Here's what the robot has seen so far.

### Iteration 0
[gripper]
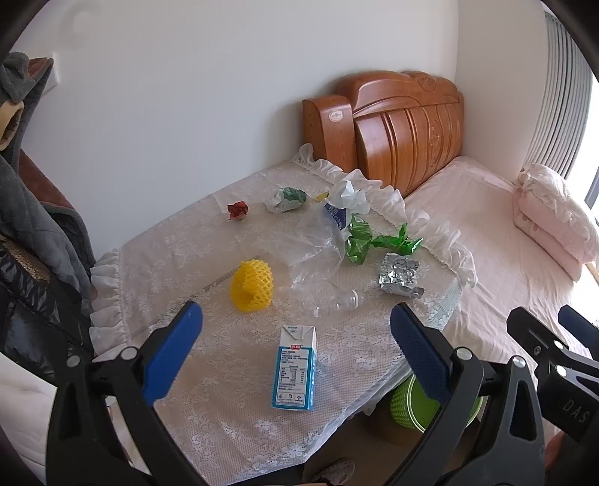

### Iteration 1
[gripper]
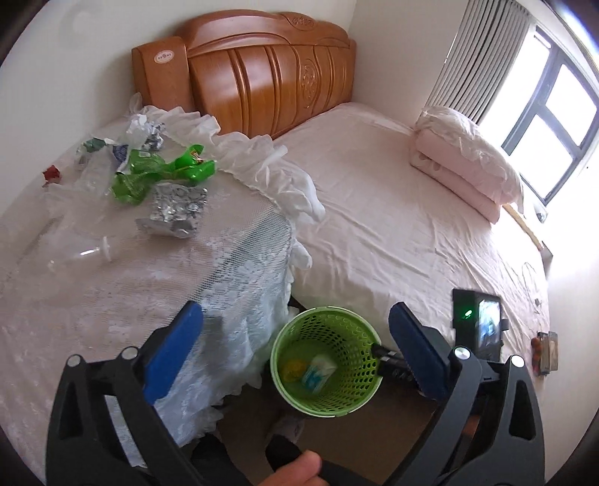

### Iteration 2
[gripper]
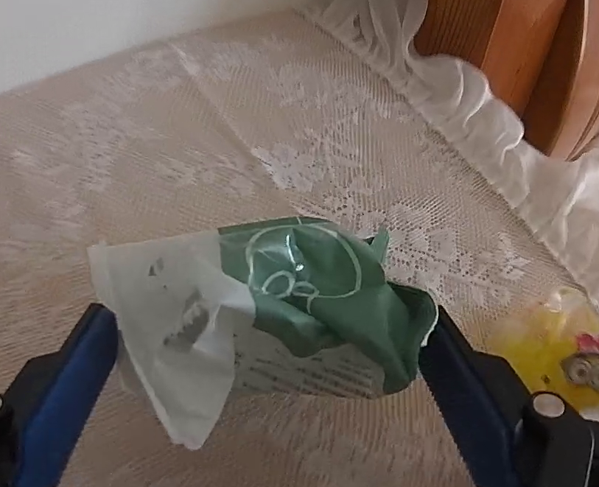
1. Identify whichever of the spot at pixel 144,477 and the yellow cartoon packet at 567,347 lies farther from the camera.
The yellow cartoon packet at 567,347
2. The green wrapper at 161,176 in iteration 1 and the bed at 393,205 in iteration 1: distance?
811 millimetres
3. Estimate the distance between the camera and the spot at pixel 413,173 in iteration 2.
229 millimetres
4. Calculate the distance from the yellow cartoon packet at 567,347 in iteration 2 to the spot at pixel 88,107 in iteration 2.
251 millimetres
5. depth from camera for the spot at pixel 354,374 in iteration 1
561 millimetres
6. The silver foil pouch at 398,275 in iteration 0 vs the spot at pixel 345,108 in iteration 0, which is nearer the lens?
The silver foil pouch at 398,275 in iteration 0
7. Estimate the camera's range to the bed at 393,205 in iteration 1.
842 millimetres
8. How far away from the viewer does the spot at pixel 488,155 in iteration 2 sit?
241 millimetres
